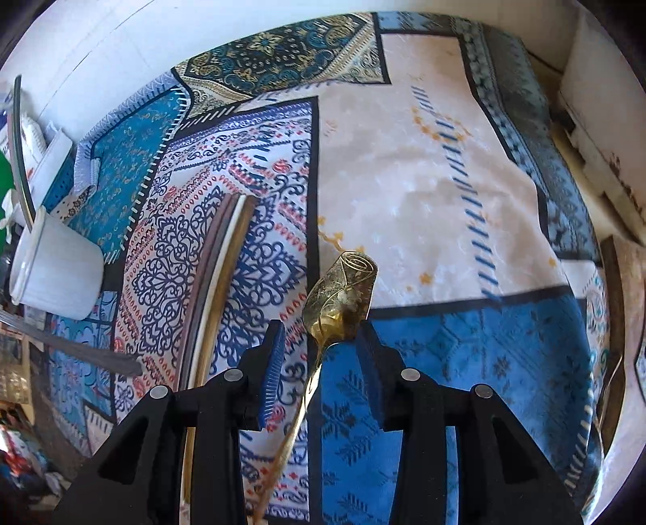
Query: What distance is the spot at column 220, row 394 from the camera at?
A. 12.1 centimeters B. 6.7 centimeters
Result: B
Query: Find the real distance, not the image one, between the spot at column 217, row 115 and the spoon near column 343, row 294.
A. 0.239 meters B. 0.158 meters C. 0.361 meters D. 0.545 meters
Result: A
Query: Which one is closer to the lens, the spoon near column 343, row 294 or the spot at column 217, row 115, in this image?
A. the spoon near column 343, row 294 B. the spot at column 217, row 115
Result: A
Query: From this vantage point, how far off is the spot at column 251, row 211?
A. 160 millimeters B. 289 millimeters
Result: A
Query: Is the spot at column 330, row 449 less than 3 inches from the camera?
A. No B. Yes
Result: A
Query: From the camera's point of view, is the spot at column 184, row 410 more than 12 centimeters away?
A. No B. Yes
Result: A
